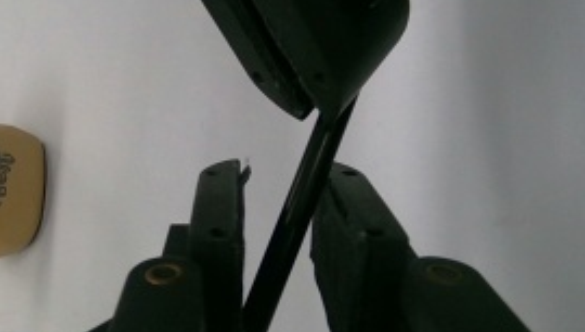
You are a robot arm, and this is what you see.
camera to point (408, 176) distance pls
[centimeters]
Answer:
16.9 cm
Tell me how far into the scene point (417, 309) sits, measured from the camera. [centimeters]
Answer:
6.7 cm
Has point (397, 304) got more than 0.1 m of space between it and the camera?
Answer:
no
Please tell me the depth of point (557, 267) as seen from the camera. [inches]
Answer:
5.6 in
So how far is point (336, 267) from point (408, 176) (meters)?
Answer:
0.091 m
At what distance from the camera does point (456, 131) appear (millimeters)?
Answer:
164 mm
